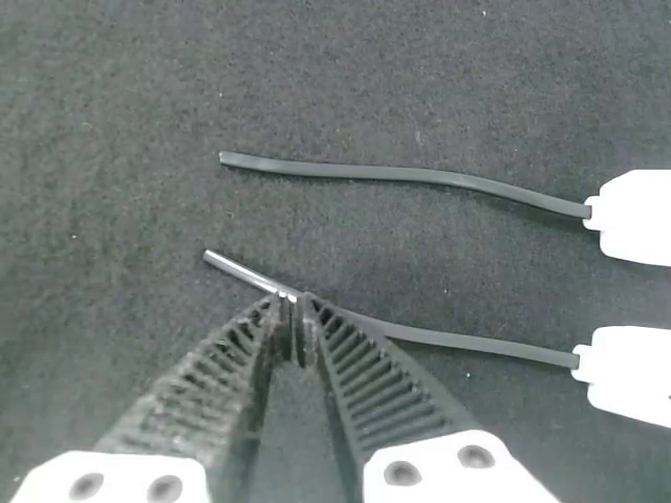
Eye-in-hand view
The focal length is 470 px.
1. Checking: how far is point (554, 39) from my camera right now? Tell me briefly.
Around 18.7 centimeters.
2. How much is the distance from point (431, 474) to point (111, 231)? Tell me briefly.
That's roughly 13.6 centimeters.
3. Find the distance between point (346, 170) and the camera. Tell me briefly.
Its depth is about 17.3 centimeters.
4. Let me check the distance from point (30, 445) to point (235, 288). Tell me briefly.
roughly 8.1 centimeters
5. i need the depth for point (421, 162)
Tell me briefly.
Around 17.5 centimeters.
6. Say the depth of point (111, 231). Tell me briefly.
16.6 centimeters, roughly.
